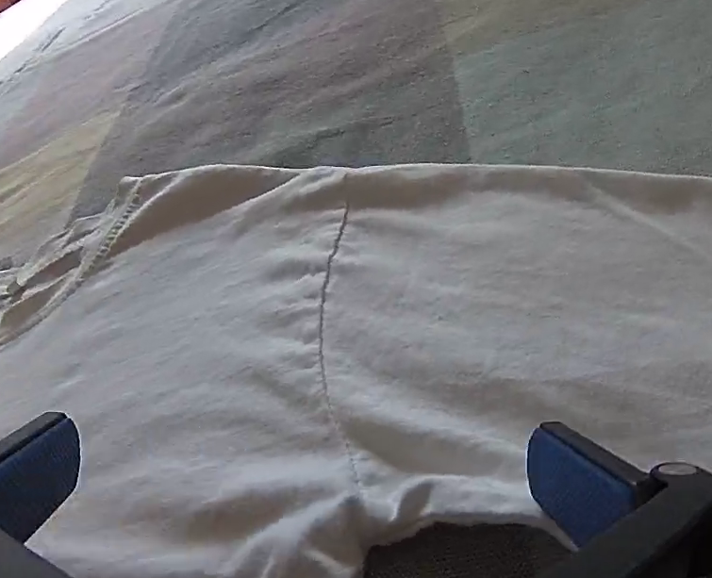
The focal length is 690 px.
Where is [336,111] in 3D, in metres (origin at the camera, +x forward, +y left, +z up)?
(0.354, 0.010, 0.091)

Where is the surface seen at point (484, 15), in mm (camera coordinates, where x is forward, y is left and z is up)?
(363, -73, 150)

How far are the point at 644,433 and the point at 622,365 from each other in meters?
0.023

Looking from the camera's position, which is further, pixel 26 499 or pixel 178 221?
pixel 178 221

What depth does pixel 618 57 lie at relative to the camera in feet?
0.951

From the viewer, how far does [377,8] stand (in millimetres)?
423

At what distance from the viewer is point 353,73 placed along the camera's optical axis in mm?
376

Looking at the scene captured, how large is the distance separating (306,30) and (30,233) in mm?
224

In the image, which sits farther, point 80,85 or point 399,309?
point 80,85

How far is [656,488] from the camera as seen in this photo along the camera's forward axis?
92 mm

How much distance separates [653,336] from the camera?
0.190 m

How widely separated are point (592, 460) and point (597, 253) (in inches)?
4.81

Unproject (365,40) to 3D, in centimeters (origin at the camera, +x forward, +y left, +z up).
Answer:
(39.6, -0.7, 14.6)

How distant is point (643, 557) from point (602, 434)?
11.4cm

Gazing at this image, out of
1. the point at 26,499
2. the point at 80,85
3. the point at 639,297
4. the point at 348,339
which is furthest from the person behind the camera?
the point at 80,85

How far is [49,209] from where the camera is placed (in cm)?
42.4

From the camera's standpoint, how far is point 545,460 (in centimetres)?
12.8

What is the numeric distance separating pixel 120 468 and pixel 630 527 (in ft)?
0.672

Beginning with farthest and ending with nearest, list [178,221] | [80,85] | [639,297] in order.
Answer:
[80,85], [178,221], [639,297]

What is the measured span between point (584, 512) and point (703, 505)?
0.035 metres

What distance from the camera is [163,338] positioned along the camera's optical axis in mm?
282

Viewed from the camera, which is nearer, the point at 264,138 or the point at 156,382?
the point at 156,382

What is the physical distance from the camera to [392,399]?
0.695 ft
